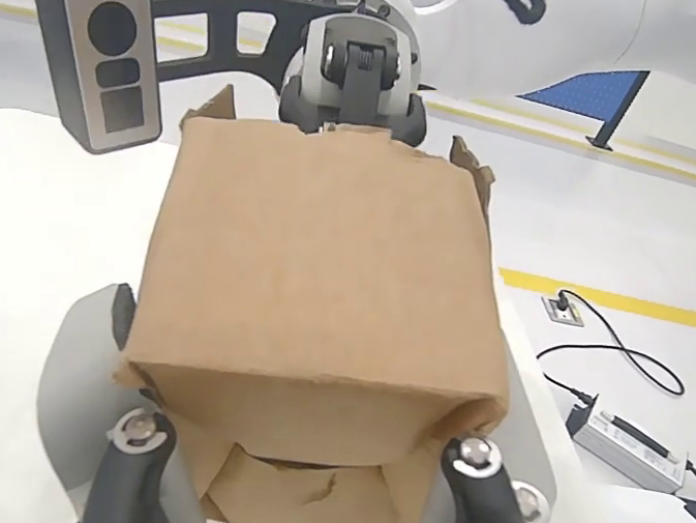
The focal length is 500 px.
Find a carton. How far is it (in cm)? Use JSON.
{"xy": [316, 271], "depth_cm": 10.2}
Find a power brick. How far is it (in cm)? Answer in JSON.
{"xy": [629, 445], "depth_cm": 116.8}
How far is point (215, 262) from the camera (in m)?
0.102
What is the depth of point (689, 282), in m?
2.007
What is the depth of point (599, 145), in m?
3.017
